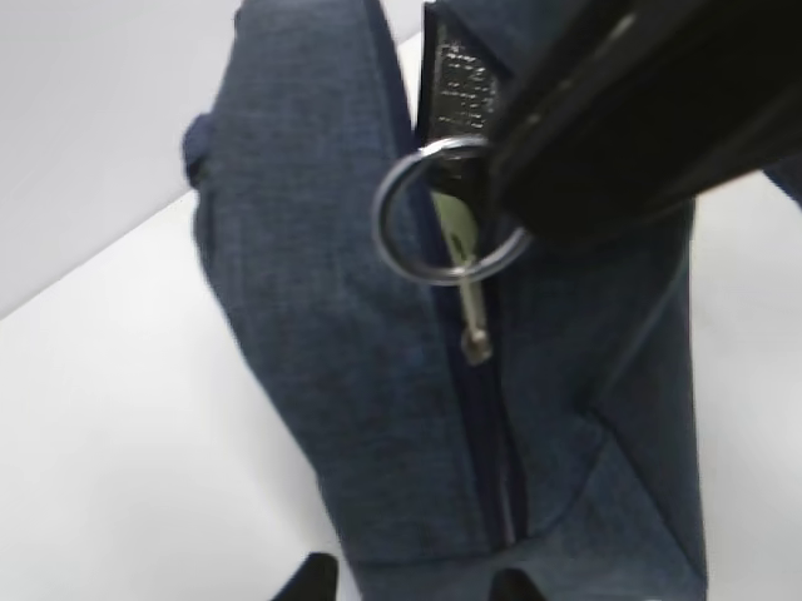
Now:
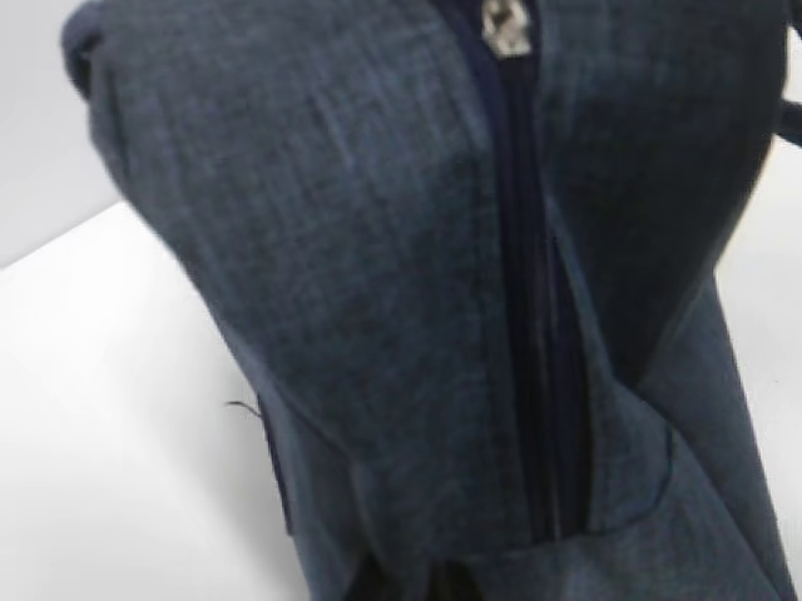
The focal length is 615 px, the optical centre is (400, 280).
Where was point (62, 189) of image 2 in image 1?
[143, 179]
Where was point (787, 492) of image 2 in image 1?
[773, 435]
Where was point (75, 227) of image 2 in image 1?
[156, 212]
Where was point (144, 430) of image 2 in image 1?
[232, 387]
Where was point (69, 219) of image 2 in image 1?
[150, 205]
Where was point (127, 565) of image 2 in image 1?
[228, 493]
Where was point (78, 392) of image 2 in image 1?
[175, 356]
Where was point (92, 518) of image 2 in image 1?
[197, 458]
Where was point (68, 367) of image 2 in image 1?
[164, 336]
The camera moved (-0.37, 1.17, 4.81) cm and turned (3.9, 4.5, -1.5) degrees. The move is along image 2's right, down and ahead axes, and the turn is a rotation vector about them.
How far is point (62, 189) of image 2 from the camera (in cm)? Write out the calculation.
Same point in image 1: (143, 179)
Lens distortion: small
Corrected for the turn = (143, 179) rotated by (-3.9, -4.5, 1.5) degrees = (89, 211)
Parallax in x = 89 − 62 = 27 px
Pixels from centre = 89 − 400 = -311 px
Depth = (focal length × move right − pixels from centre × move ahead) ÷ parallax = (615 × (-0.37) − (-311) × 4.81) ÷ 27 = (-227.55 − (-1495.91)) ÷ 27 = 1268.36 ÷ 27 = 47.0 cm
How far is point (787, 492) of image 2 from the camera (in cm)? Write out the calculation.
Same point in image 1: (773, 435)
Lens distortion: small
Corrected for the turn = (773, 435) rotated by (-3.9, -4.5, 1.5) degrees = (712, 482)
Parallax in x = 712 − 787 = -75 px
Pixels from centre = 712 − 400 = 312 px
Depth = (focal length × move right − pixels from centre × move ahead) ÷ parallax = (615 × (-0.37) − 312 × 4.81) ÷ (-75) = (-227.55 − 1500.72) ÷ (-75) = -1728.27 ÷ (-75) = 23.0 cm
